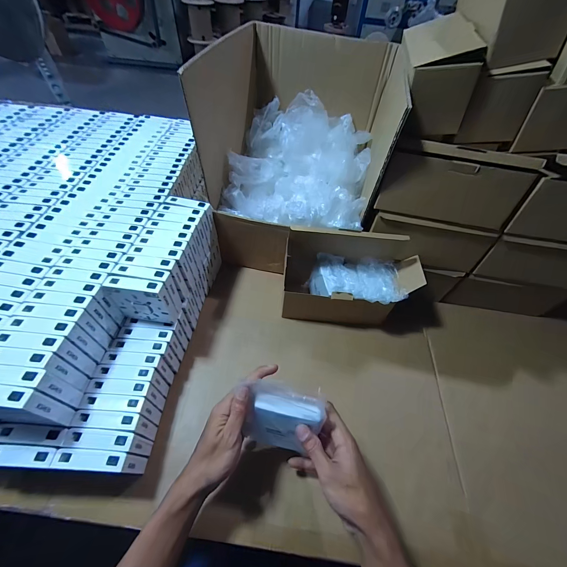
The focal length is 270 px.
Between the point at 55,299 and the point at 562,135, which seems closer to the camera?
the point at 55,299

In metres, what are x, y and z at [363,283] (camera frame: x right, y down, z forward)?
(0.154, 0.000, 0.517)

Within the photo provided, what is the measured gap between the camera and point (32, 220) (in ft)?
1.48

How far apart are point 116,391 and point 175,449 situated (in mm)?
135

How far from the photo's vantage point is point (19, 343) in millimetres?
326

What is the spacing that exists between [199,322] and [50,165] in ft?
1.46

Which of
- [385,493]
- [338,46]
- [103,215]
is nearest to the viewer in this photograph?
[385,493]

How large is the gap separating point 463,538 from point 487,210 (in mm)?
488

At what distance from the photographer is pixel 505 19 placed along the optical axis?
1.149 feet

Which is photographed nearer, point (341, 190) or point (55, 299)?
point (55, 299)

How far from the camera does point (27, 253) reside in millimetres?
412

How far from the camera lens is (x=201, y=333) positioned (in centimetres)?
54.0

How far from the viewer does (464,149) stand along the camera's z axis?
0.39 metres

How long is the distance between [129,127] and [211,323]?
52.6cm

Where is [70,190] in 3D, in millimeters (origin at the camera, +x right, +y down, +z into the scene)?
(-401, -175, 506)

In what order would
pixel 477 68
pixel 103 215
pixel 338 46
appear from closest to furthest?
pixel 477 68, pixel 103 215, pixel 338 46

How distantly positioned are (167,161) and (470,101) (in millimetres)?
564

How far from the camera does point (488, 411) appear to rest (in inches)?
19.02

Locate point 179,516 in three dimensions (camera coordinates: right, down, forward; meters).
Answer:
(-0.115, 0.257, 0.298)

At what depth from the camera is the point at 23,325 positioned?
34.6 centimetres

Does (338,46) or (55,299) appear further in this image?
(338,46)

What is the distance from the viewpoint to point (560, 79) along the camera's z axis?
1.241 ft

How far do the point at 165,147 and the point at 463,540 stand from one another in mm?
881
